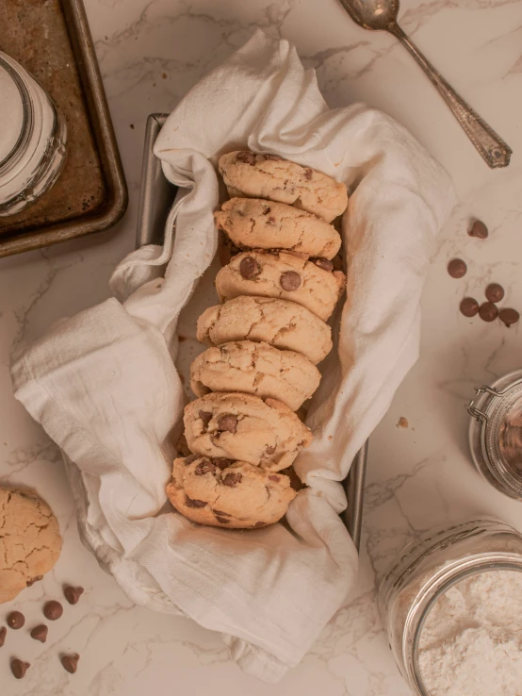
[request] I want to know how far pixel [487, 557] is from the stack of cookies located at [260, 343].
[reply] 162 mm.
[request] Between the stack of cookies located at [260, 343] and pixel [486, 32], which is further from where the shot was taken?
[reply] Pixel [486, 32].
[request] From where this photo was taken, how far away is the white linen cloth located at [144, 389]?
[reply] 543 mm.
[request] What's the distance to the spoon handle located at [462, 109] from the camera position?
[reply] 596 mm.
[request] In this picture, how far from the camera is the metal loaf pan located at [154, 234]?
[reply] 569 mm.
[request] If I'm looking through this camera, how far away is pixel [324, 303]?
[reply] 532 mm.
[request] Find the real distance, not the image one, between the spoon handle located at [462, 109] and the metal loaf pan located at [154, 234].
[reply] 196 mm.
